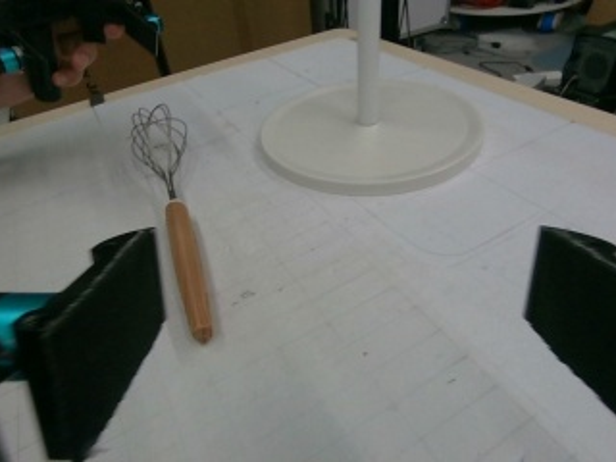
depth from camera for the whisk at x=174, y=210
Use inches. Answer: 12.0 in
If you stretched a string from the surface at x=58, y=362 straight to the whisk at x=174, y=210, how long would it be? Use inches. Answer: 9.9 in
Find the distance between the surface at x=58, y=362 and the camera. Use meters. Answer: 0.062 m
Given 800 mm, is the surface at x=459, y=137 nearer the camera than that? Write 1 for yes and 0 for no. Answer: 1
